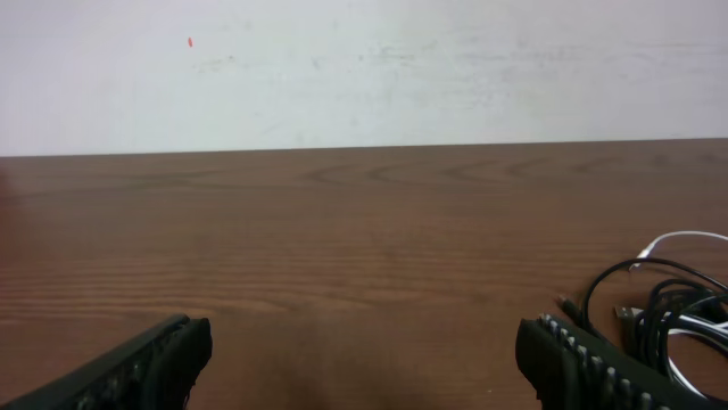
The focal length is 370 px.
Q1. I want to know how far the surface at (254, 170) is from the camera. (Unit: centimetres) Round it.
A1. 54

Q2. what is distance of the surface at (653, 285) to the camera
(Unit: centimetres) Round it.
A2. 34

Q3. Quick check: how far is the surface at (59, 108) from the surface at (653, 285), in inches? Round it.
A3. 31

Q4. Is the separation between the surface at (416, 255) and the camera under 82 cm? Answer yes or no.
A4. yes

